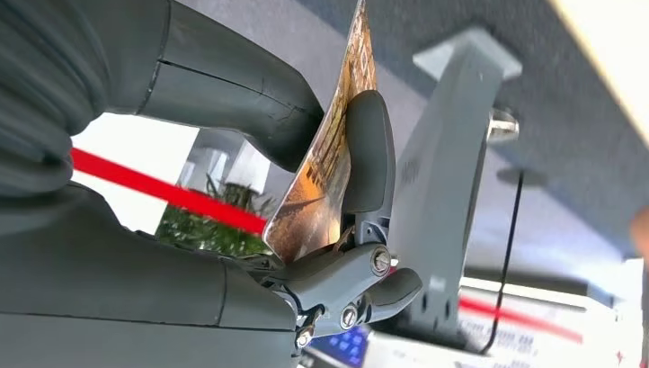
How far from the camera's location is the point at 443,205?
1.25 metres

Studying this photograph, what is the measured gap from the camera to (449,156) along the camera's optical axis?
4.234 feet

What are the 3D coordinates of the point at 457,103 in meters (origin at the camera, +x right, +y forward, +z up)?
(0.463, 1.328, 0.279)

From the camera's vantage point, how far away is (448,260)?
1.23 m

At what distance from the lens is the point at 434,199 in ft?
4.05

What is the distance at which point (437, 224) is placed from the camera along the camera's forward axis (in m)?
1.23

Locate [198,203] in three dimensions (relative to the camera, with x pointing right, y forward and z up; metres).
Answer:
(-0.344, 1.074, -0.054)

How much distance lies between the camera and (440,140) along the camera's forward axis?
127.5 centimetres

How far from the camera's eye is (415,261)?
1159 millimetres

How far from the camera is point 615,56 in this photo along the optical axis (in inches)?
11.51

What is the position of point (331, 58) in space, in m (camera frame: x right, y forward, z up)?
(0.034, 1.807, 0.586)

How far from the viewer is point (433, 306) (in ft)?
3.79
